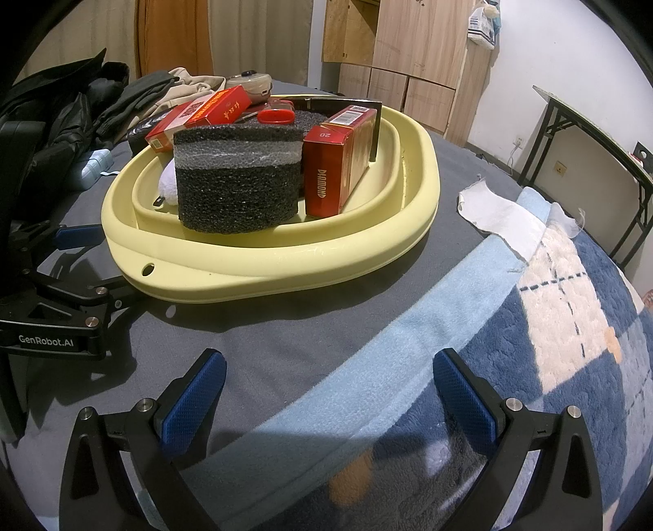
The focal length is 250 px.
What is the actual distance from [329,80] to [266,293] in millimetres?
2380

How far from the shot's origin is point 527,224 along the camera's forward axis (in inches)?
6.29

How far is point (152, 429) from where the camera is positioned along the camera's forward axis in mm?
51

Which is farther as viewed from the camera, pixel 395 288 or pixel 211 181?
pixel 395 288

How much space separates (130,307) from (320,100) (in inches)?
8.30

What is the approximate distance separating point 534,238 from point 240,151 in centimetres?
21.3

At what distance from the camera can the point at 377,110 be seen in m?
0.17

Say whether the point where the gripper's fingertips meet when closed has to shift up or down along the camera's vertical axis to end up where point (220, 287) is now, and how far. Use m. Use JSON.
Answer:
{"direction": "up", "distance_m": 0.033}

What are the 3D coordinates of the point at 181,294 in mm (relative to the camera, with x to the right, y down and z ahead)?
(-64, 7, 97)

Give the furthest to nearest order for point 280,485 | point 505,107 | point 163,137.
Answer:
point 505,107, point 163,137, point 280,485

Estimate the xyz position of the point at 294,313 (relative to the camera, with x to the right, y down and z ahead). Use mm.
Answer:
(-17, 17, 124)

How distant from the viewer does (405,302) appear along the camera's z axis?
129mm

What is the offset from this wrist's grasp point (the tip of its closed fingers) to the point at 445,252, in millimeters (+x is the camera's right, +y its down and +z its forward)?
(76, -54, 23)

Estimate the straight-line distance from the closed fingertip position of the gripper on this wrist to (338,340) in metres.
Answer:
0.02

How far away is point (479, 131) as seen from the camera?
1.40 meters

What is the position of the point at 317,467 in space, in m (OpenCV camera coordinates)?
(-0.004, 0.070, 0.075)

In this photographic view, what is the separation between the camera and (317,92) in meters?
0.41

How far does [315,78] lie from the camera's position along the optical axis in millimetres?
1687

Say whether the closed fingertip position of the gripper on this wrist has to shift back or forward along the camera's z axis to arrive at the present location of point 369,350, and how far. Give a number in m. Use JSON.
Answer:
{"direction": "back", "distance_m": 0.021}

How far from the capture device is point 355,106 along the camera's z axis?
166mm

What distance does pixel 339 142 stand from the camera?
4.45 inches

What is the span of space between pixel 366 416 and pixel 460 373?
41mm

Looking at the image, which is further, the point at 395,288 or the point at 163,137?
the point at 163,137

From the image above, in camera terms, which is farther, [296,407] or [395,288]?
[395,288]

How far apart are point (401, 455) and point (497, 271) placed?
0.12m

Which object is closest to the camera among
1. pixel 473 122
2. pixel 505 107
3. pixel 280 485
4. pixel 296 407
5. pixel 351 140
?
pixel 280 485

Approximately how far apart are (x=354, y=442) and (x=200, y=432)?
65 millimetres
